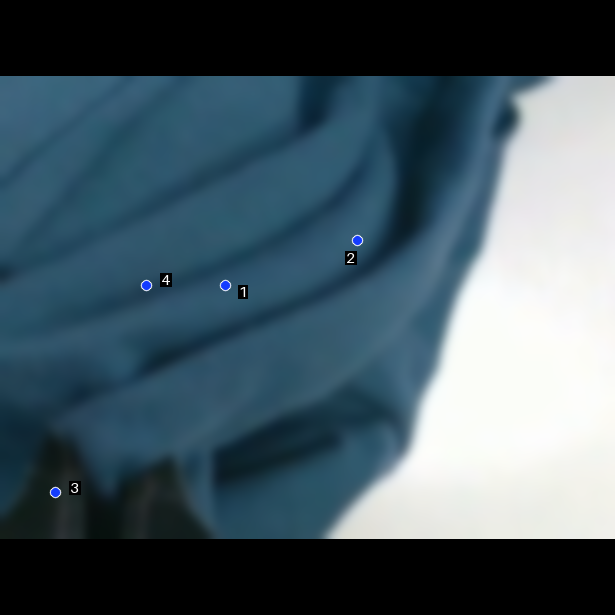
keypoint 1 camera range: 0.138m.
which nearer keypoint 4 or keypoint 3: Keypoint 3.
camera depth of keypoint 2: 0.156m.
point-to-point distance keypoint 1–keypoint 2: 0.028m.
